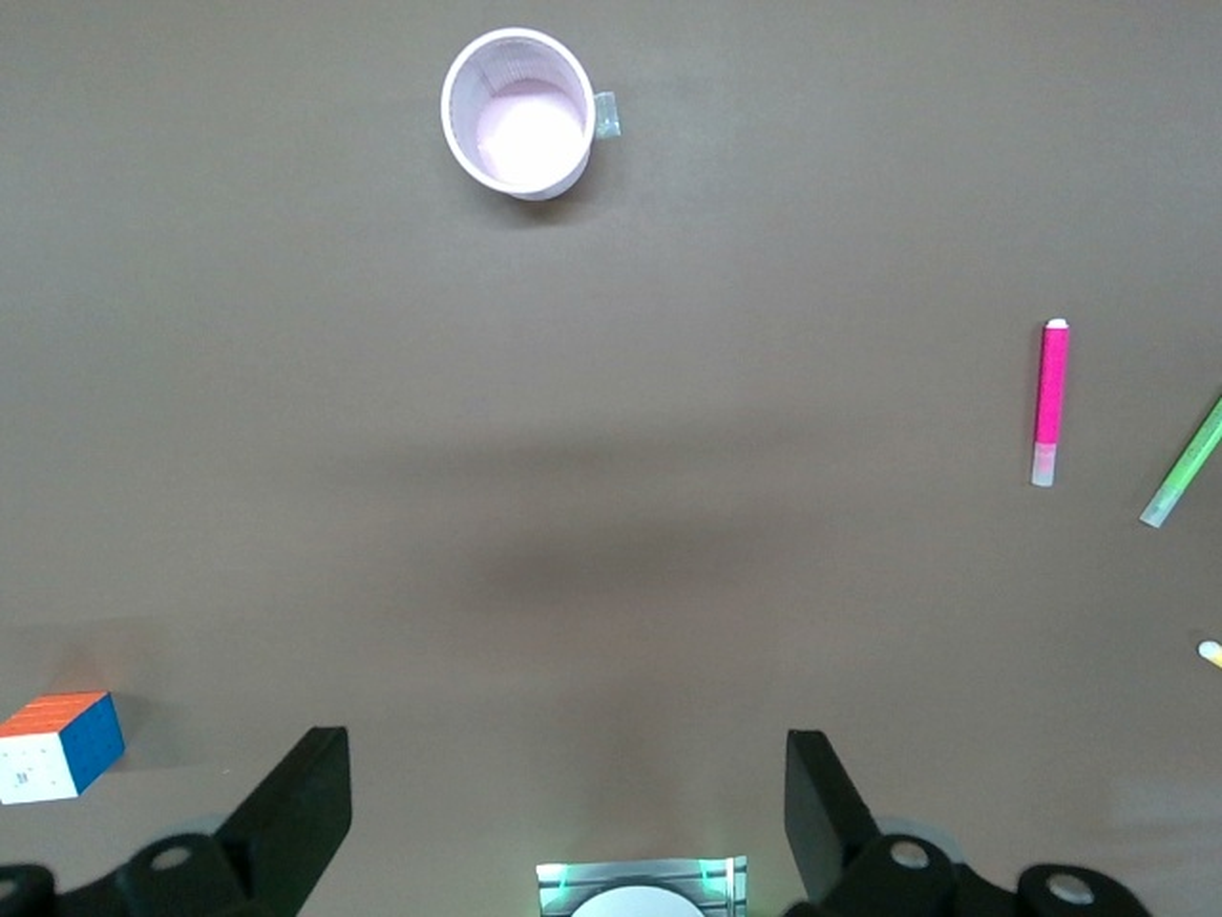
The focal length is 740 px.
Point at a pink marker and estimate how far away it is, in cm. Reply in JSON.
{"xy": [1054, 358], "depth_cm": 56.6}
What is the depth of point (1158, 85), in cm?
52.0
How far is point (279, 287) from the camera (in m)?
0.541
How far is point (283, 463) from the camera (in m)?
0.578
